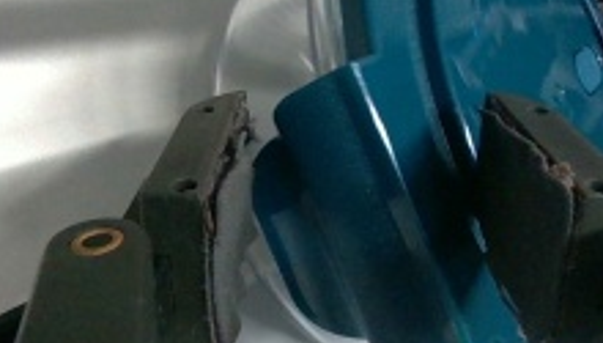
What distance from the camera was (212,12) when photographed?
0.199 metres

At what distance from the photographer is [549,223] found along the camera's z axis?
0.076m

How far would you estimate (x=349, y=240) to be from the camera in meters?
0.096

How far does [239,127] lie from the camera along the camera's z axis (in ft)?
0.325

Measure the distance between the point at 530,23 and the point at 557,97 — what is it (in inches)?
0.90

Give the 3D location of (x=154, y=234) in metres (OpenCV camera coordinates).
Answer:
(-0.018, 0.008, 0.076)

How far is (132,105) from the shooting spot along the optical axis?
0.527ft

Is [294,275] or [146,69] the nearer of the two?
[294,275]

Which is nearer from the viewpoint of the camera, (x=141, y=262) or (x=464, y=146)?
(x=141, y=262)

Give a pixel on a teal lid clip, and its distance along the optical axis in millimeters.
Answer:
(346, 193), 93 millimeters

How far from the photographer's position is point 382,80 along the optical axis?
0.090 metres

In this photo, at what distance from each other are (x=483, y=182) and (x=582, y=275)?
1.03 inches

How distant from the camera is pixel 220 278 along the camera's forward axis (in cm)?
8.3

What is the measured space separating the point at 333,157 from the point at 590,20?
14.3 centimetres

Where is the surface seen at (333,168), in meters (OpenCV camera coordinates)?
(0.005, -0.001, 0.092)

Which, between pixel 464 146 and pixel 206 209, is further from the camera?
pixel 464 146

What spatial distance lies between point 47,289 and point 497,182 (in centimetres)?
6.5

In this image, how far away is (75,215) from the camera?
136mm
